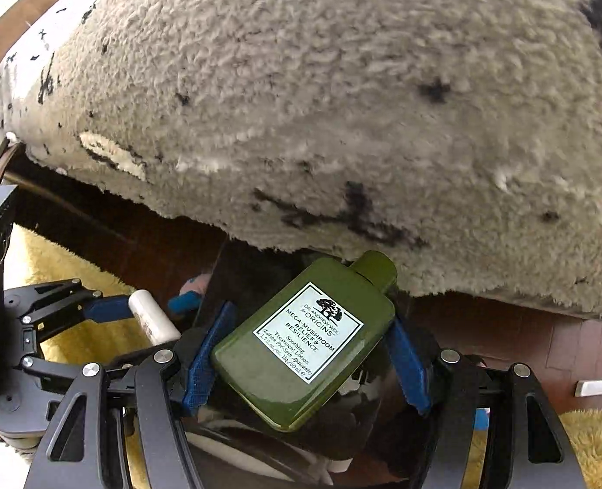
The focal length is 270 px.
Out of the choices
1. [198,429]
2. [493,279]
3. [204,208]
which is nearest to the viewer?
[493,279]

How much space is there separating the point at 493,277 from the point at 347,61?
0.126 meters

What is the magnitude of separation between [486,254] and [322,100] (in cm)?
9.7

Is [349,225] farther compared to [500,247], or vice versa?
[349,225]

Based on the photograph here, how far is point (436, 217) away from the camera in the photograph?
3.90 inches

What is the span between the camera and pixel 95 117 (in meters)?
0.127

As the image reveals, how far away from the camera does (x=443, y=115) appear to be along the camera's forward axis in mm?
61

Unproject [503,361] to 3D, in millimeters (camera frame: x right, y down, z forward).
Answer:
(361, 213, 344)

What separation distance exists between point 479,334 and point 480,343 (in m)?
0.016

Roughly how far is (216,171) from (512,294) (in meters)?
0.193

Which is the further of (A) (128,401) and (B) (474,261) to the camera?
(B) (474,261)

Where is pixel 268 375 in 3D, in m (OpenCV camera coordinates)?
(-0.010, 0.042, 0.079)

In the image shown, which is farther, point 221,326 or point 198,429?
point 198,429

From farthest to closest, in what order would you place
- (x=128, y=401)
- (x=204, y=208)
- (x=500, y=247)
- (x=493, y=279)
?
(x=204, y=208) > (x=493, y=279) > (x=500, y=247) > (x=128, y=401)

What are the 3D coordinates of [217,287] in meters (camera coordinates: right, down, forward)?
(-0.086, 0.044, 0.265)

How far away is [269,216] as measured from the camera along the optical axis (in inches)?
6.80

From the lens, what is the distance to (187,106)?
0.098 meters

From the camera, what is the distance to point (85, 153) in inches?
7.54

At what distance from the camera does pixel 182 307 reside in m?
0.414

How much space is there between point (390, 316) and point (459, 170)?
2.25 inches

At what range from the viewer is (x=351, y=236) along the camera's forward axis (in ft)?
0.495

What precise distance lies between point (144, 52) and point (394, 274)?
148 millimetres

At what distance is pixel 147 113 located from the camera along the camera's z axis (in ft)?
0.362
